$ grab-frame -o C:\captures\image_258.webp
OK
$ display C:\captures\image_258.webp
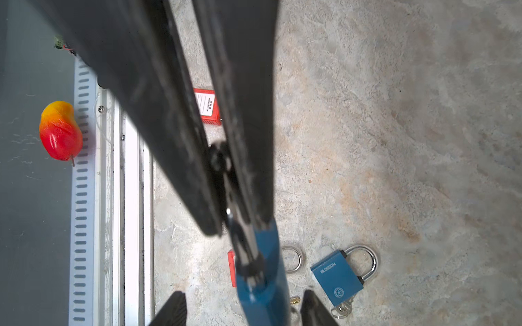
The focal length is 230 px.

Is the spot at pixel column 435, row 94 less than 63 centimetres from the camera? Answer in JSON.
{"result": true}
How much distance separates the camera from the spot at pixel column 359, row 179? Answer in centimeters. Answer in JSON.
{"result_cm": 29.0}
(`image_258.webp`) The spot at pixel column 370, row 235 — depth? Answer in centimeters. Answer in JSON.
{"result_cm": 28.2}
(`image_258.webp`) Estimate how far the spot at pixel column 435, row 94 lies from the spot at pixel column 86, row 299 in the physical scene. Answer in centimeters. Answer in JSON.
{"result_cm": 51.6}
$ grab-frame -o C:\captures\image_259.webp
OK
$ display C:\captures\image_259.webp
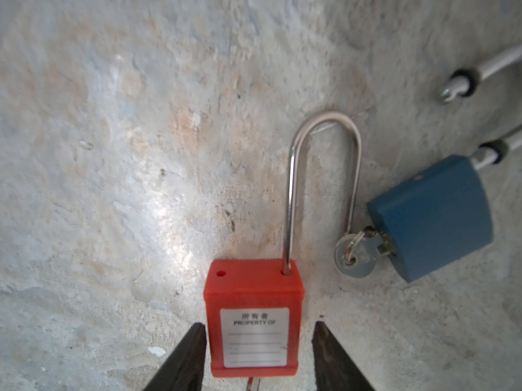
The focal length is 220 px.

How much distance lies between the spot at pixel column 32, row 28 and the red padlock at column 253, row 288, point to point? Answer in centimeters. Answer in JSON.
{"result_cm": 10.9}
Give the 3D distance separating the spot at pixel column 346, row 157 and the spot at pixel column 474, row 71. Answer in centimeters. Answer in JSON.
{"result_cm": 4.4}
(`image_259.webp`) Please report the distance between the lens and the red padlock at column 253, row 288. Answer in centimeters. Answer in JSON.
{"result_cm": 8.3}
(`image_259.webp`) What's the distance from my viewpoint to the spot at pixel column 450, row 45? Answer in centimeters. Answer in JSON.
{"result_cm": 7.9}
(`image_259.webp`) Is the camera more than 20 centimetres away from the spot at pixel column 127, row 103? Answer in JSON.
{"result": false}
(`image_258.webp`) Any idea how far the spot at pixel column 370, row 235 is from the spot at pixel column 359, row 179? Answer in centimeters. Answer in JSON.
{"result_cm": 6.1}
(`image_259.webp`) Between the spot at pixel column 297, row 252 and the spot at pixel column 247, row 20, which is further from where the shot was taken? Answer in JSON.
{"result": "spot at pixel column 297, row 252"}
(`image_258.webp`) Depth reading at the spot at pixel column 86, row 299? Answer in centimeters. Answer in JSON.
{"result_cm": 29.6}
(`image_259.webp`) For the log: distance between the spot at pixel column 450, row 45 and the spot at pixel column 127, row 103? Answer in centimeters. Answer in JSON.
{"result_cm": 11.2}
